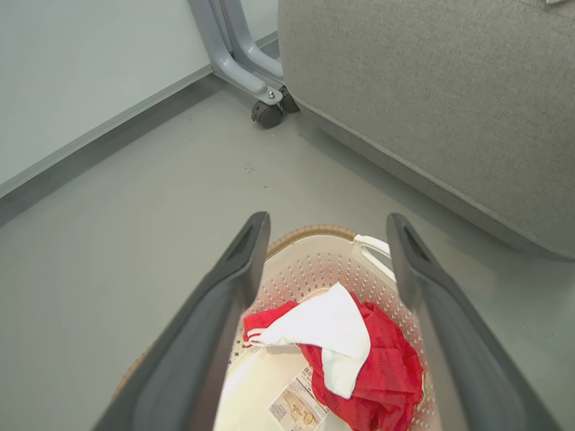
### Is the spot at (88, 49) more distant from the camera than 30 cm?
Yes.

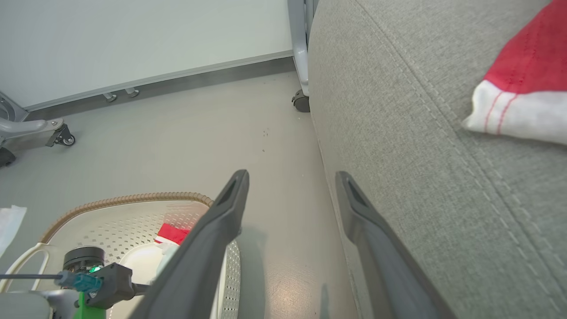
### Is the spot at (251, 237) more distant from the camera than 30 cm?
Yes.

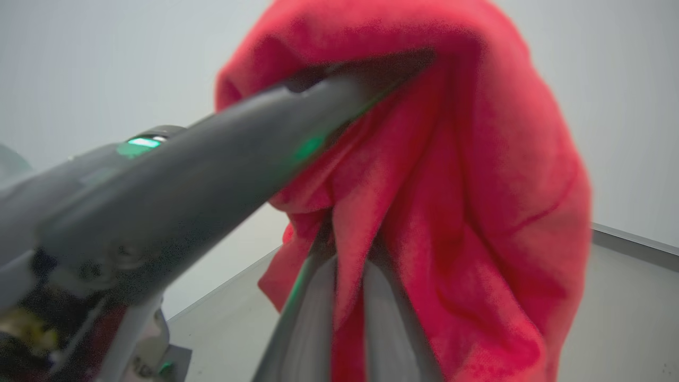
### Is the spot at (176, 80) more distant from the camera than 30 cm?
Yes.

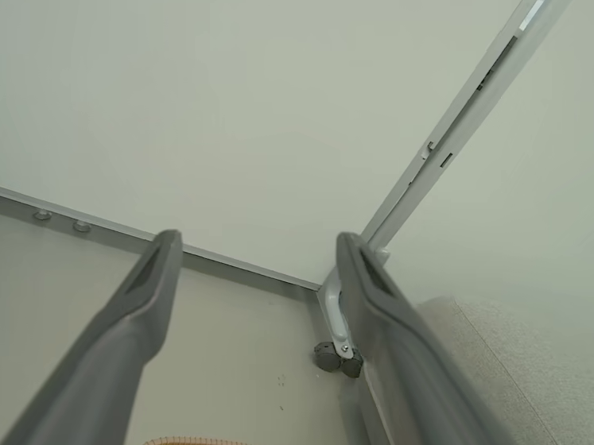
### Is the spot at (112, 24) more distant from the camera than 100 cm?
No.

